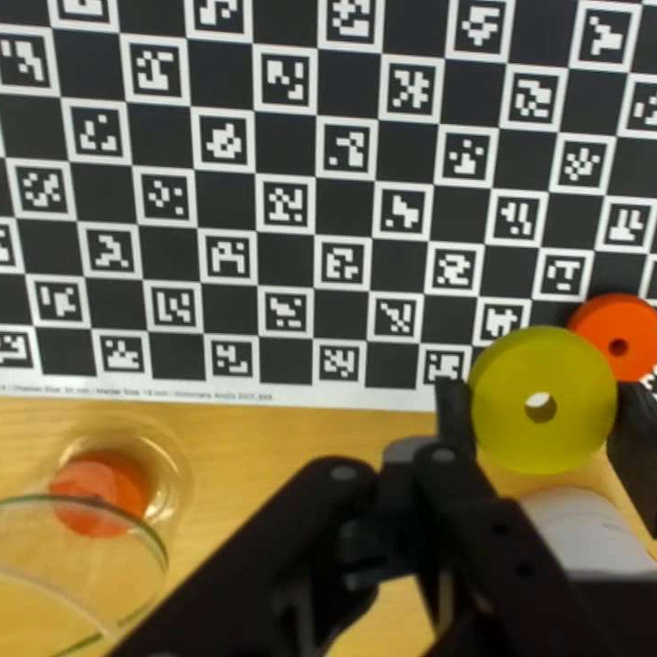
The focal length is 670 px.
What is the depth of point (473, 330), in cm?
25.2
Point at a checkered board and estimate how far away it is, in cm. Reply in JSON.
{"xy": [229, 202], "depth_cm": 22.7}
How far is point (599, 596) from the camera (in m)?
0.092
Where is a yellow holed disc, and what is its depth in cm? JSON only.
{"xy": [541, 381], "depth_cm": 16.5}
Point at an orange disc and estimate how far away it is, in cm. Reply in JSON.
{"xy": [619, 322], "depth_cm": 24.3}
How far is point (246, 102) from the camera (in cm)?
21.5
